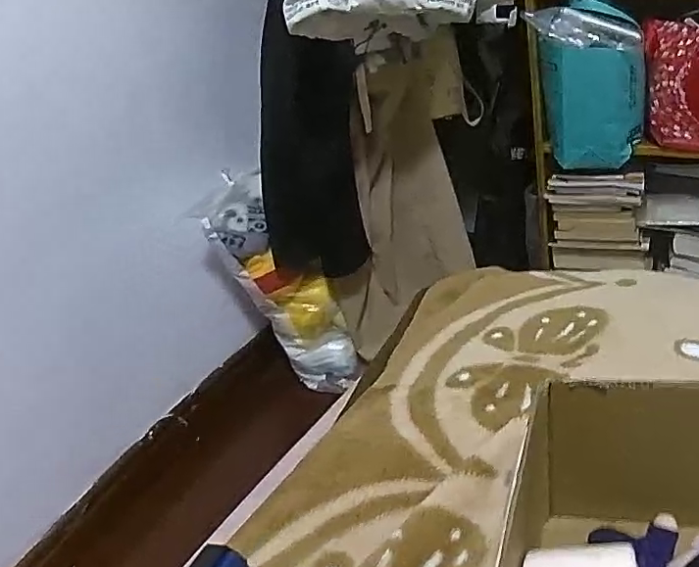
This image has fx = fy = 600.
Operator: Let me know the depth of the spot at (526,136). Answer in a sentence.
Robot: The spot at (526,136) sits about 120cm away.
Operator: Camera-to-spot at (203,229) range? Answer in a sentence.
Robot: The spot at (203,229) sits about 115cm away.
Operator: The spot at (276,270) and the spot at (61,62): which one is nearer to the camera? Answer in a sentence.
Robot: The spot at (61,62) is closer.
Operator: how far away is the spot at (199,344) from the camera in this shot
Answer in a sentence.
Robot: That's 125cm.
Operator: What depth would a depth sensor at the camera report for the spot at (140,252)? Tell me briefly.
Robot: Depth: 110cm.
